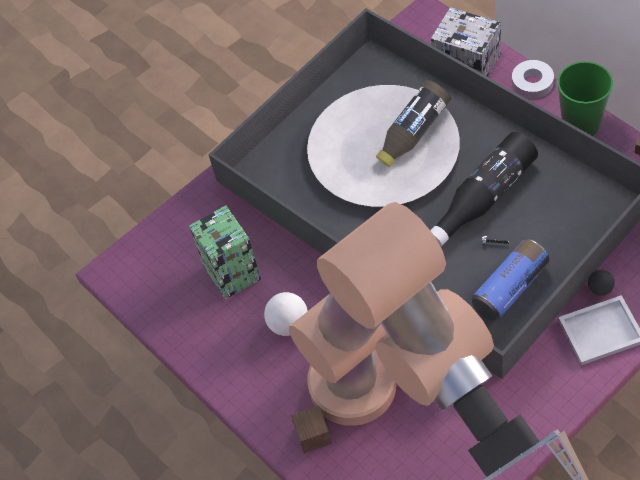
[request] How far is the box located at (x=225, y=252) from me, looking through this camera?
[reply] About 1.87 m
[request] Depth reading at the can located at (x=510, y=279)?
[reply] About 1.86 m
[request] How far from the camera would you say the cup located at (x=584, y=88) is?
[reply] About 2.04 m
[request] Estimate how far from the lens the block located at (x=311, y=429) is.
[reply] About 1.77 m
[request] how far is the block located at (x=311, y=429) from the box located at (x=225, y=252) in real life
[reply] About 0.30 m
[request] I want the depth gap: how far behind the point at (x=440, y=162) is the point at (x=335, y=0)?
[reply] About 1.35 m
